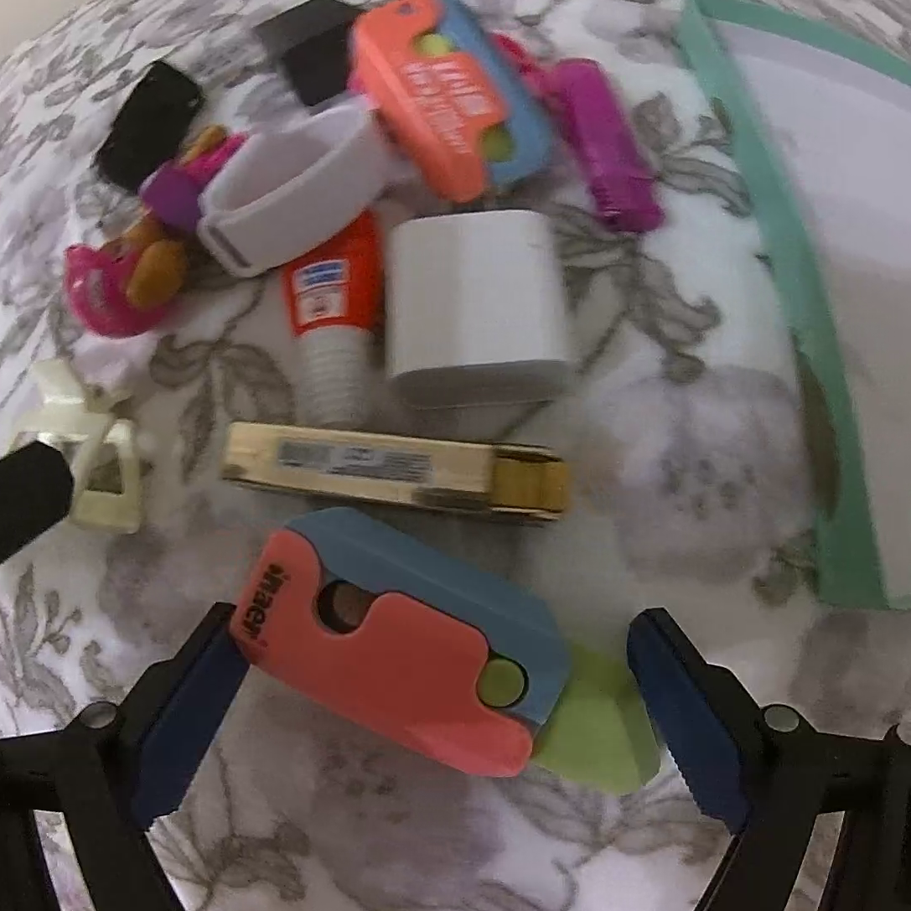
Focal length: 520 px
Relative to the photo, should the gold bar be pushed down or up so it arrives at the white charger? up
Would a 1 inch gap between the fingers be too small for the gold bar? nope
